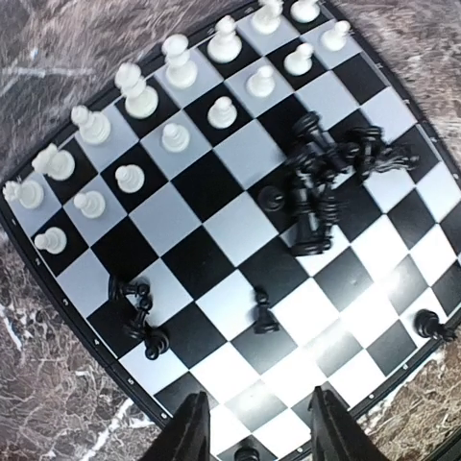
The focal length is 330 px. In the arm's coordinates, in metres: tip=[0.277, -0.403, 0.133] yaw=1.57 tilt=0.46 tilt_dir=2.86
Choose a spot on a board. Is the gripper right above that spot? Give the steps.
Board: at (194, 234)
Spot straight below the gripper: (237, 326)
Gap right in the image ~ -0.023 m
Gap up in the image ~ 0.055 m
Image right, in the arm's axes = (cos(yaw), sin(yaw)) = (cos(1.57), sin(1.57)) = (0.001, 1.000)
Image up, in the arm's axes = (-sin(yaw), cos(yaw)) = (-1.000, 0.001)
Move = gap right * image right + gap up * image up = -0.023 * (0.001, 1.000) + 0.055 * (-1.000, 0.001) = (-0.055, -0.023) m
Goal = tip + move = (0.277, -0.403) + (-0.055, -0.023) = (0.222, -0.426) m
Length of the move = sqrt((-0.055)**2 + (-0.023)**2) = 0.060 m
Lined up (within 0.02 m)? 0.060 >= 0.02, so no
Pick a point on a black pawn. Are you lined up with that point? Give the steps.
Black pawn: at (428, 326)
Spot straight below the gripper: (237, 326)
Gap right in the image ~ 0.127 m
Gap up in the image ~ -0.009 m
Image right, in the arm's axes = (cos(yaw), sin(yaw)) = (cos(1.57), sin(1.57)) = (0.001, 1.000)
Image up, in the arm's axes = (-sin(yaw), cos(yaw)) = (-1.000, 0.001)
Move = gap right * image right + gap up * image up = 0.127 * (0.001, 1.000) + (-0.009) * (-1.000, 0.001) = (0.009, 0.127) m
Goal = tip + move = (0.277, -0.403) + (0.009, 0.127) = (0.286, -0.276) m
Length of the move = sqrt(0.009**2 + 0.127**2) = 0.127 m
Lined up (within 0.02 m)? 0.127 >= 0.02, so no
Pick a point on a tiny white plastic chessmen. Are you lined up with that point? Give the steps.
Tiny white plastic chessmen: at (53, 162)
Spot straight below the gripper: (237, 326)
Gap right in the image ~ -0.105 m
Gap up in the image ~ 0.097 m
Image right, in the arm's axes = (cos(yaw), sin(yaw)) = (cos(1.57), sin(1.57)) = (0.001, 1.000)
Image up, in the arm's axes = (-sin(yaw), cos(yaw)) = (-1.000, 0.001)
Move = gap right * image right + gap up * image up = -0.105 * (0.001, 1.000) + 0.097 * (-1.000, 0.001) = (-0.097, -0.105) m
Goal = tip + move = (0.277, -0.403) + (-0.097, -0.105) = (0.180, -0.508) m
Length of the move = sqrt((-0.097)**2 + (-0.105)**2) = 0.143 m
Lined up (within 0.02 m)? 0.143 >= 0.02, so no
